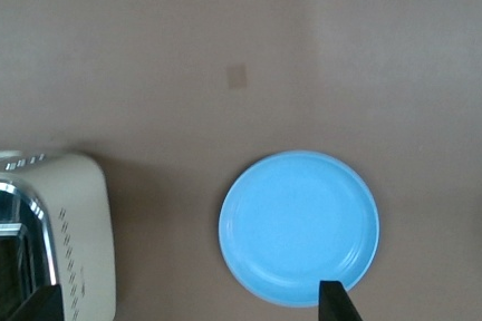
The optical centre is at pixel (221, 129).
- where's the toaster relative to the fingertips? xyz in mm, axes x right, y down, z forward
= (-168, 17, 227)
